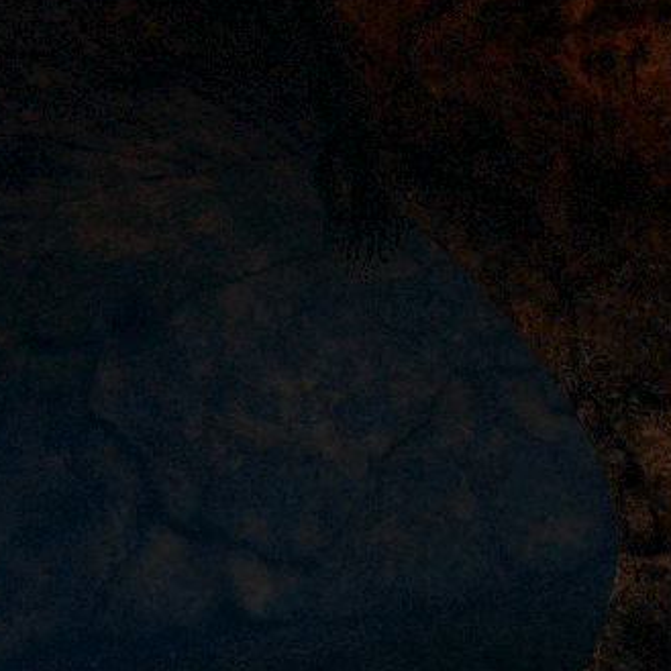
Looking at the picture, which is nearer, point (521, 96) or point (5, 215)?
point (521, 96)

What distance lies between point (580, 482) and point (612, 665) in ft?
18.9

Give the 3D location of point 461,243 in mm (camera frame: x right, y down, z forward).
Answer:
(722, -528, 3583)

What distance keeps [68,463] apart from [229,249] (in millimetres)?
3249

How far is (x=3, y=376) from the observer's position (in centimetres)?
769

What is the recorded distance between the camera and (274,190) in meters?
7.04

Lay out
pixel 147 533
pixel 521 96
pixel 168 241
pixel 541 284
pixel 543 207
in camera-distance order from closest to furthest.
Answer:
1. pixel 521 96
2. pixel 543 207
3. pixel 541 284
4. pixel 168 241
5. pixel 147 533

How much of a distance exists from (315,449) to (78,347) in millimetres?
3096

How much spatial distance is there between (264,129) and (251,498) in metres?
4.90

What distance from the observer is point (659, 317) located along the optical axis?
8.44 ft

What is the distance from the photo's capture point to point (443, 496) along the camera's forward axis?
8.19m

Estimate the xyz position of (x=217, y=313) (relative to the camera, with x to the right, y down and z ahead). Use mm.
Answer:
(-1401, -355, 8456)

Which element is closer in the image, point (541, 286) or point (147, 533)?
point (541, 286)

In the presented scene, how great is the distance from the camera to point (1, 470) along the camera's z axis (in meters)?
8.58

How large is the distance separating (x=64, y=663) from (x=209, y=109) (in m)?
5.81

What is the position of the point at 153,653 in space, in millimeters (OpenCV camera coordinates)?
(-1766, 3151, 7786)

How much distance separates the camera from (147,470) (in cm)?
884

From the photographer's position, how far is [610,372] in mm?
3085

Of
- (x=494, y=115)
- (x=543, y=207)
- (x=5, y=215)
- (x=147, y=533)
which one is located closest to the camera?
(x=494, y=115)

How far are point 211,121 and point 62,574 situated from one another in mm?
5948

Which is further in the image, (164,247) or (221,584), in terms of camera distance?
(221,584)

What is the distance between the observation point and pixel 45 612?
868cm

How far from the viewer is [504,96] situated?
1.89 metres
